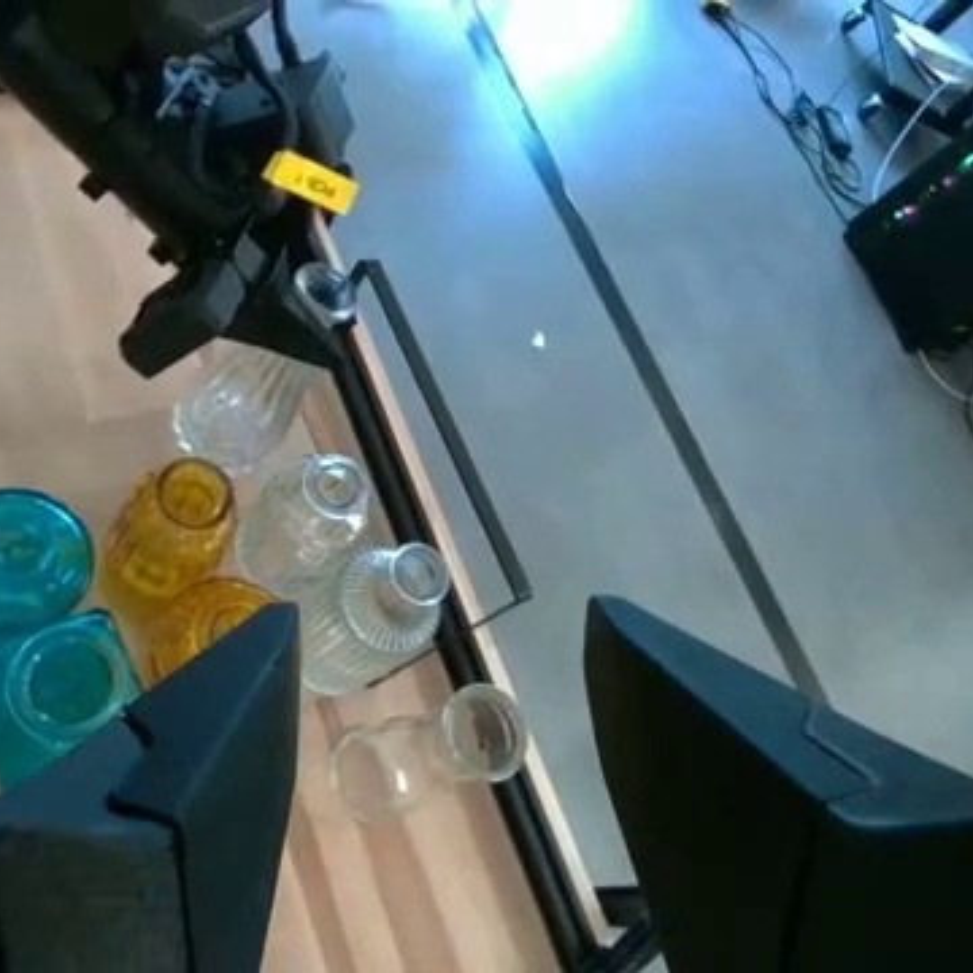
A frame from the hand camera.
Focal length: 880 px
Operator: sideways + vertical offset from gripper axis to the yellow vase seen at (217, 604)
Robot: left by 0.079 m; down by 0.136 m
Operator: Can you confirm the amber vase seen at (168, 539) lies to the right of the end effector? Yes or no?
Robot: no
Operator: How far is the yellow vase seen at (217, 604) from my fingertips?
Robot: 0.306 m
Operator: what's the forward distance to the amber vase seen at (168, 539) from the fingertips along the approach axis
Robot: 0.275 m
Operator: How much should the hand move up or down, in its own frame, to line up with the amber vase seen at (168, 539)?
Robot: down by 0.109 m
